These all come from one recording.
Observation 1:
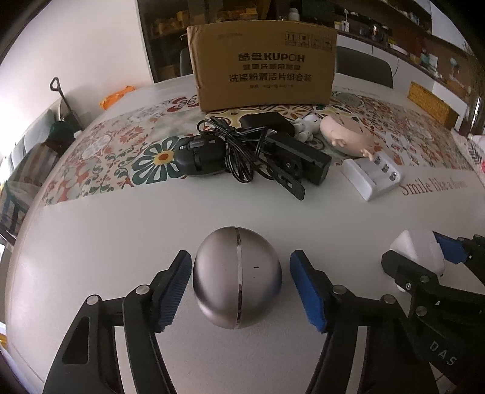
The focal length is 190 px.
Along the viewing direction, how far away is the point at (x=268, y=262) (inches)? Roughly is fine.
4
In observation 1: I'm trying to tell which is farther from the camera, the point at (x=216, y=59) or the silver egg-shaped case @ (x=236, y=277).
point at (x=216, y=59)
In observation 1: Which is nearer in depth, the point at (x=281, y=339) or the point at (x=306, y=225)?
point at (x=281, y=339)
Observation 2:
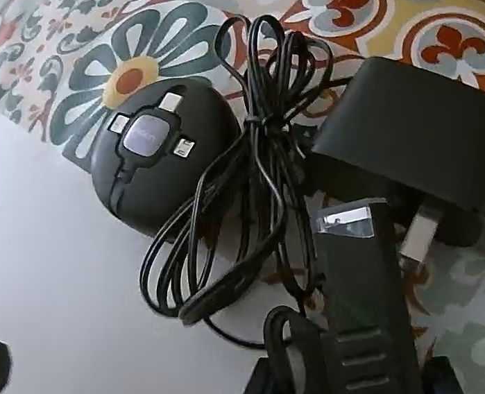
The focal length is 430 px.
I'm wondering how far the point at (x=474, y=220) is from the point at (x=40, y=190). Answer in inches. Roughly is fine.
7
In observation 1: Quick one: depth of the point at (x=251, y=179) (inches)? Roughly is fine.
7
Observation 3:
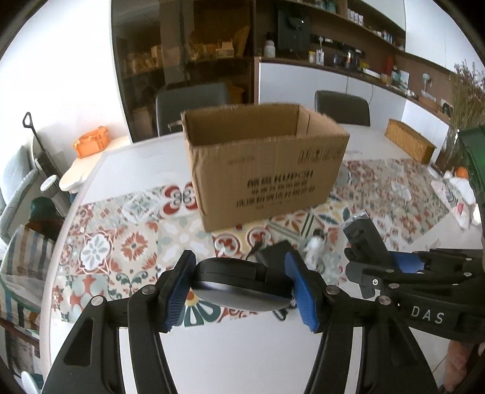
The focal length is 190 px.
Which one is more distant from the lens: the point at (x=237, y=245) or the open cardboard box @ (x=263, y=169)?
point at (x=237, y=245)
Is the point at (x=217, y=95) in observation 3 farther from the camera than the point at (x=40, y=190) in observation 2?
Yes.
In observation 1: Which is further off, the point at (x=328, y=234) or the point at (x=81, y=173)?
point at (x=81, y=173)
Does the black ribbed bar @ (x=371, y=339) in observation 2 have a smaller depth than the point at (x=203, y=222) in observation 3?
Yes.
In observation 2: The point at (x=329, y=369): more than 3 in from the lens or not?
Yes.
